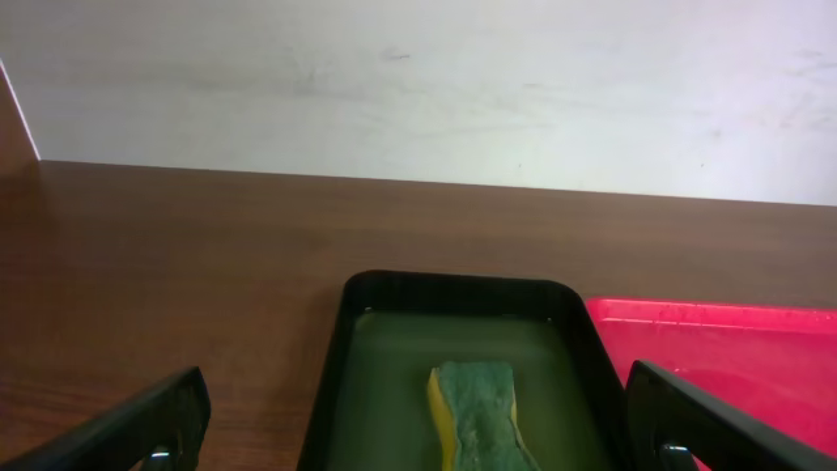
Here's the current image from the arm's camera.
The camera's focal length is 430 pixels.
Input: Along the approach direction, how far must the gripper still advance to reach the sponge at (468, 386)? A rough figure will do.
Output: 13 centimeters
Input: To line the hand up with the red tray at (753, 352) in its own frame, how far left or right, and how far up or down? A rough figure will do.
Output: 28 centimeters right, 17 centimeters down
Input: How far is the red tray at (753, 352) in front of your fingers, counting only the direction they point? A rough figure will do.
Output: 20 centimeters
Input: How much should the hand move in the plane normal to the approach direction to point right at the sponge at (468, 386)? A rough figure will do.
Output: 3 centimeters right, 13 centimeters down
